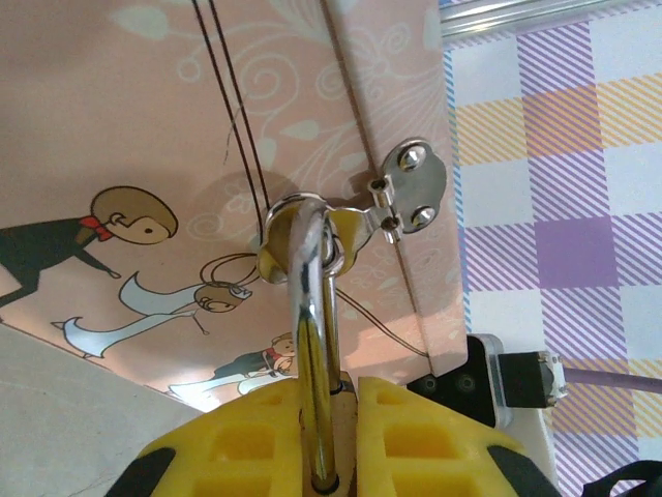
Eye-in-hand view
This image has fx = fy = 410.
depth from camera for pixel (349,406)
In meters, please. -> 0.082m
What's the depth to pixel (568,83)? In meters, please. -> 0.538m
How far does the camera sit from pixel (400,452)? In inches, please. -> 2.6in
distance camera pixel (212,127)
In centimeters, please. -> 6.7cm
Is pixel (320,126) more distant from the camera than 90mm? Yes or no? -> No
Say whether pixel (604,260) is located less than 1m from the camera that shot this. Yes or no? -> Yes
